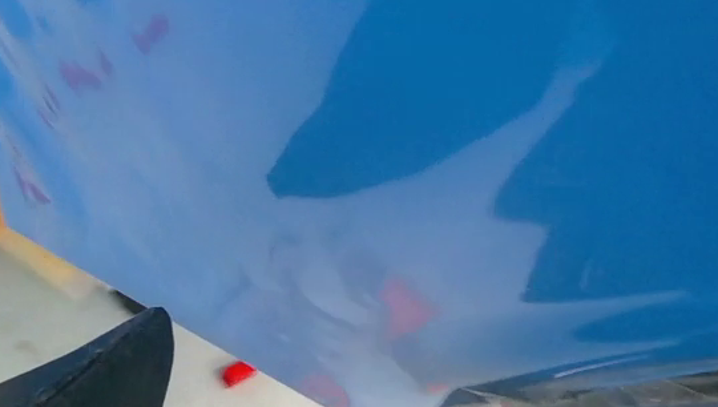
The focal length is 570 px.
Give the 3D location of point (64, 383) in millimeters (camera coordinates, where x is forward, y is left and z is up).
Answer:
(88, 48, -29)

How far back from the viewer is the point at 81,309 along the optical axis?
408 millimetres

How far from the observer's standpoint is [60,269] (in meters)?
0.416

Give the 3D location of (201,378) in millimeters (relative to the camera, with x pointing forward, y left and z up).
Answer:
(405, 116, -128)

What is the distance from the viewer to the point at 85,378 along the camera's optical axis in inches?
3.67

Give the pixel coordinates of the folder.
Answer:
[565, 128]

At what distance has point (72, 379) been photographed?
0.090 metres

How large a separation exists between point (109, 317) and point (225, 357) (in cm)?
9.1

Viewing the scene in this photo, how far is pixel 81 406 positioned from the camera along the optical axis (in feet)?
0.301

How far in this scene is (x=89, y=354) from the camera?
10.3 cm

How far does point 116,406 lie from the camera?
106 mm

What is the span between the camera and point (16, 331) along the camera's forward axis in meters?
0.379
